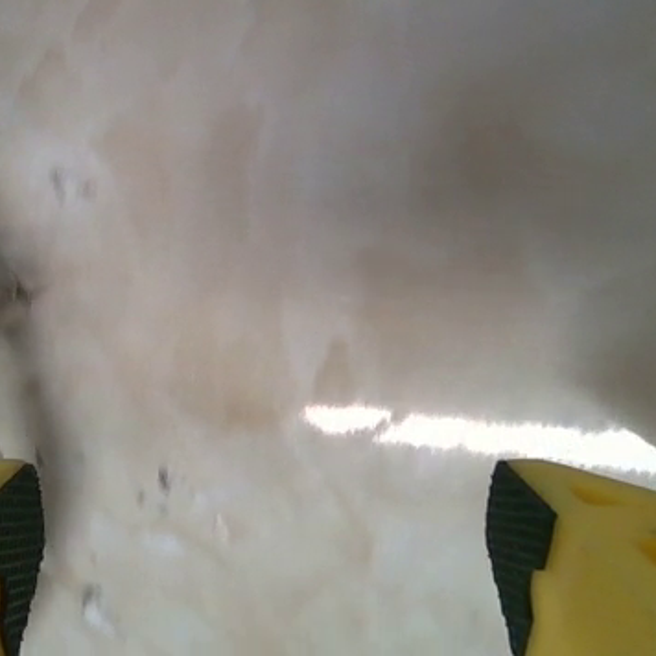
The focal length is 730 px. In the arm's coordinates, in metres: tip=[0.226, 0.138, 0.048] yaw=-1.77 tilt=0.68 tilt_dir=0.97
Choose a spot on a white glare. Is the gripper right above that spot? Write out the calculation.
White glare: pixel (480, 430)
Spot straight below the gripper: (406, 386)
Gap right in the image ~ 0.013 m
Gap up in the image ~ -0.004 m
Image right, in the arm's axes = (cos(yaw), sin(yaw)) = (cos(-1.77), sin(-1.77)) = (-0.198, -0.980)
Image up, in the arm's axes = (-sin(yaw), cos(yaw)) = (0.980, -0.198)
Move = gap right * image right + gap up * image up = 0.013 * (-0.198, -0.980) + (-0.004) * (0.980, -0.198) = (-0.006, -0.012) m
New position = tip + move = (0.226, 0.138) + (-0.006, -0.012) = (0.220, 0.126) m
Distance to move = sqrt((-0.006)**2 + (-0.012)**2) = 0.013 m
Lined up (within 0.02 m)? 0.013 < 0.02, so yes
